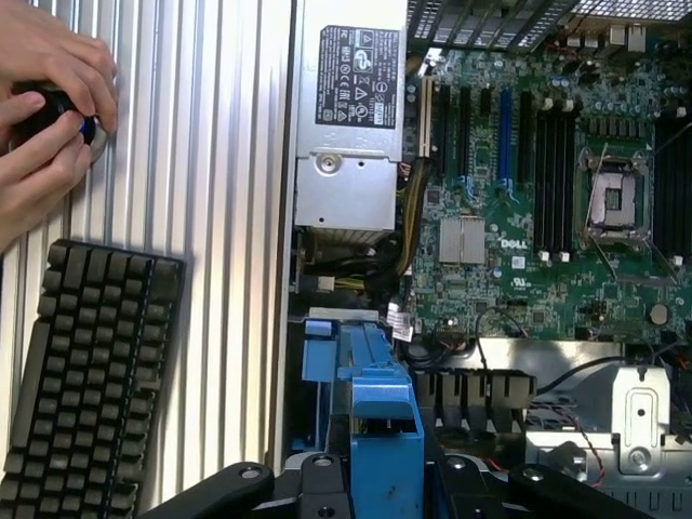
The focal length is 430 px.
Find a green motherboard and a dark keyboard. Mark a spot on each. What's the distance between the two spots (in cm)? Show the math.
Green motherboard: pixel (609, 291), depth ≈ 41.7 cm
Dark keyboard: pixel (76, 460), depth ≈ 37.4 cm
Difference in the image plane ≈ 52.1 cm
Depth difference = 41.7 - 37.4 = 4.3 cm
Straight-line distance = sqrt(difference in the image plane^2 + depth difference^2) = sqrt(52.1^2 + 4.3^2) = 52.3 cm
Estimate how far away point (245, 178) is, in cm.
42.9
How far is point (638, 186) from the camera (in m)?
0.420
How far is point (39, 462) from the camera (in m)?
0.375
